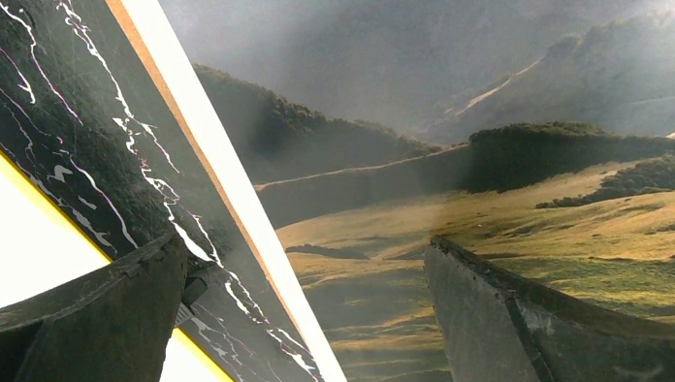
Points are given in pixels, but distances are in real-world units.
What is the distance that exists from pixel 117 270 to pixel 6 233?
11.5 cm

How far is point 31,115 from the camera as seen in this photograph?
0.18 m

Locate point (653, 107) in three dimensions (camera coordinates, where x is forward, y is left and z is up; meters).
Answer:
(0.105, -0.076, 0.020)

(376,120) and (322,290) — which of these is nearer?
(376,120)

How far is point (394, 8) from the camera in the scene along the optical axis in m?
0.11

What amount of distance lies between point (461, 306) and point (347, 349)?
0.386 ft

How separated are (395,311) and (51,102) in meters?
0.17

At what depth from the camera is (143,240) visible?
22.1 centimetres

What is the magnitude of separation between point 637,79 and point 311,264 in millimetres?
131

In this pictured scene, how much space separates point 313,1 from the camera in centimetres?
11.3

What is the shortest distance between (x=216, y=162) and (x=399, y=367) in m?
0.14

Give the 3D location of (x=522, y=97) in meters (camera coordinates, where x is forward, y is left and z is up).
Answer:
(0.113, -0.048, 0.025)

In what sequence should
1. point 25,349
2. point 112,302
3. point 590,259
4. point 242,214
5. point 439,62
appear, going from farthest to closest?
point 242,214
point 590,259
point 439,62
point 112,302
point 25,349

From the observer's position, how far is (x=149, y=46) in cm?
13.9

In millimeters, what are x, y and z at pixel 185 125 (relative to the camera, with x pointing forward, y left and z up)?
(157, 58, 25)

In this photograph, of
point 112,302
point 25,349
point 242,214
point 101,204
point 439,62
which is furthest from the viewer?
point 101,204

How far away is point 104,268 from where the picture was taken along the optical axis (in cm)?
10.3

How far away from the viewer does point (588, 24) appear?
9.8cm

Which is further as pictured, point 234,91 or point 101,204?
point 101,204

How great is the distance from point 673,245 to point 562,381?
0.08 metres

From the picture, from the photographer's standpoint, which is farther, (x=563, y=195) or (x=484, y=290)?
(x=563, y=195)

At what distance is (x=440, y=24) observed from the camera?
10.8 cm

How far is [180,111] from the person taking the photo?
0.15 meters
